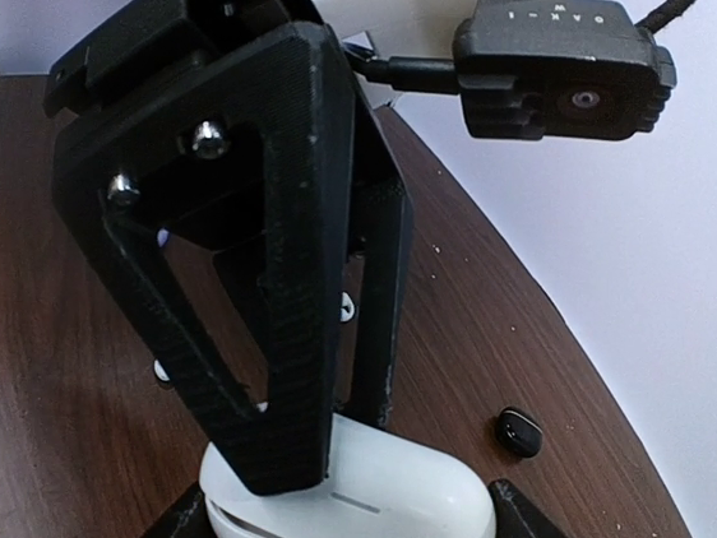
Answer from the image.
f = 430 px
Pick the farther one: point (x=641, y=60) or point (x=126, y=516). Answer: Point (x=126, y=516)
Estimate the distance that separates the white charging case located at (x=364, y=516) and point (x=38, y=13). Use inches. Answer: Approx. 25.5 inches
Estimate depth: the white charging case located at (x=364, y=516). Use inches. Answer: Approx. 2.9 inches
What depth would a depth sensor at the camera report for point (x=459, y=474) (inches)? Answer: Approx. 3.1 inches
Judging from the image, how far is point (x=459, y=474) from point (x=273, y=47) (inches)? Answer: Approx. 3.4 inches
